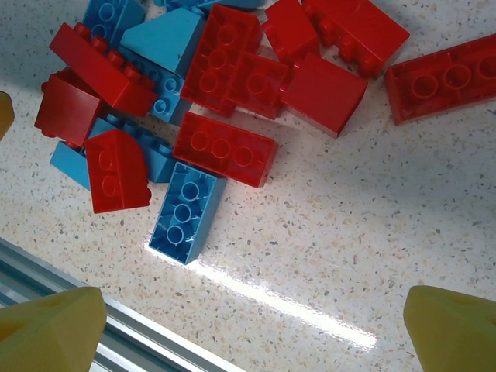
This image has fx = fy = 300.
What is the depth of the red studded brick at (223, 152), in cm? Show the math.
True span ~ 3.3 cm
Opposite edges: (217, 174), (233, 125)
Apparent span = sqrt((233 - 217)**2 + (174 - 125)**2) = 52 px
Depth = focal length * true span / apparent span = 300 * 3.3 / 52 = 19.0 cm
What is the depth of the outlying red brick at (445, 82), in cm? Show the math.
True span ~ 3.2 cm
Opposite edges: (437, 51), (453, 109)
Apparent span = sqrt((453 - 437)**2 + (109 - 51)**2) = 60 px
Depth = focal length * true span / apparent span = 300 * 3.2 / 60 = 16.0 cm
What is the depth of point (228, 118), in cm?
21.8
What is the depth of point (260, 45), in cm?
20.5
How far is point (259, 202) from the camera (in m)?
0.214
